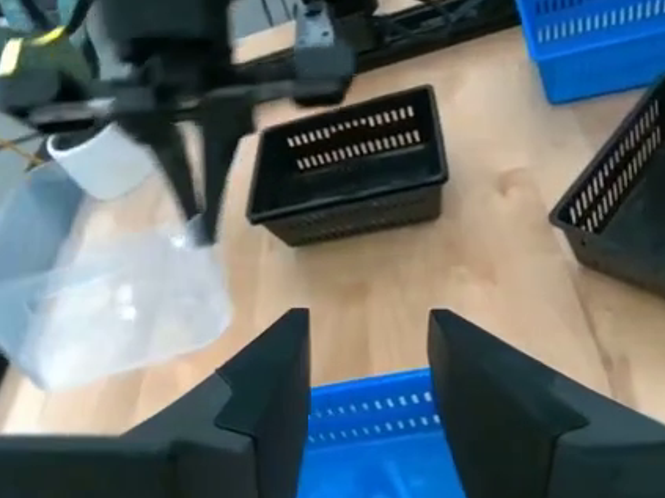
Q: Would you say the blue basket at [368, 440] is behind pixel [653, 165], depth-wise, from the camera's view?
A: no
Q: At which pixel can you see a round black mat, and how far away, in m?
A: No round black mat in view, so I can't say.
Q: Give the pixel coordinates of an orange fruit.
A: I can't spot any orange fruit.
